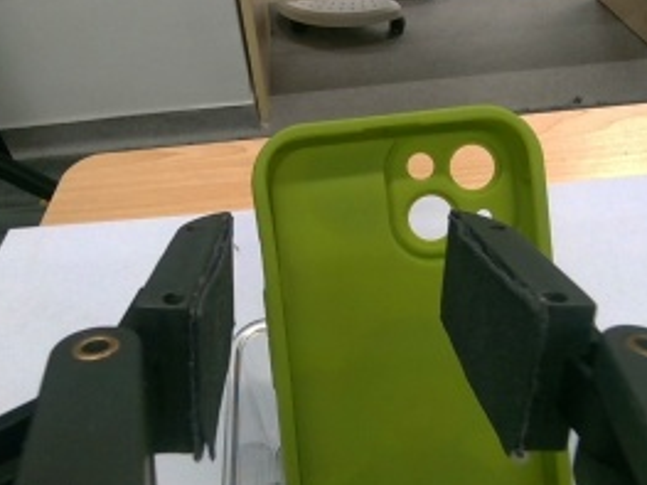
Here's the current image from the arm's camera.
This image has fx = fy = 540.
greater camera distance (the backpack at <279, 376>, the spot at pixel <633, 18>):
Backpack not found
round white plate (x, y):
Can't see any round white plate
camera range gap the green phone case at <380, 345> over the spot at pixel <168, 390>:
0.076 m
